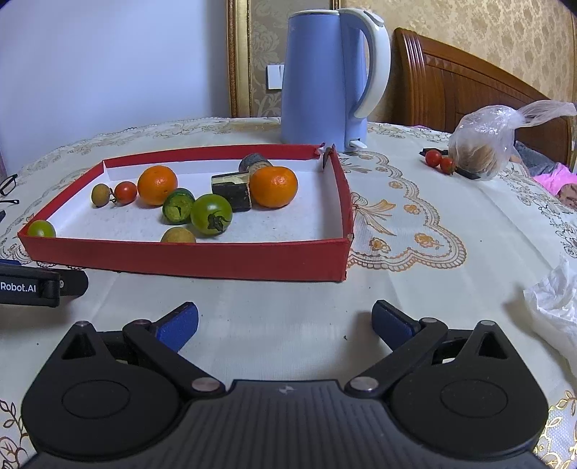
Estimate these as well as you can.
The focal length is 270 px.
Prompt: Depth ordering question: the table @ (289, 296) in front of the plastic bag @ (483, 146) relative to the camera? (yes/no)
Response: yes

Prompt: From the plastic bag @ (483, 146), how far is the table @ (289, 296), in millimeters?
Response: My estimate is 361 mm.

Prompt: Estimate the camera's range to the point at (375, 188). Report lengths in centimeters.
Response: It's about 29.1 cm away.

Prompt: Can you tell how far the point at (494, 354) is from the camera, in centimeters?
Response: Depth: 6.3 cm.

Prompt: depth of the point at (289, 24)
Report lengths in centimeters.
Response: It's roughly 32.5 cm from the lens.

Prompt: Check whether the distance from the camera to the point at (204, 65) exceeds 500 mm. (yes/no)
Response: yes

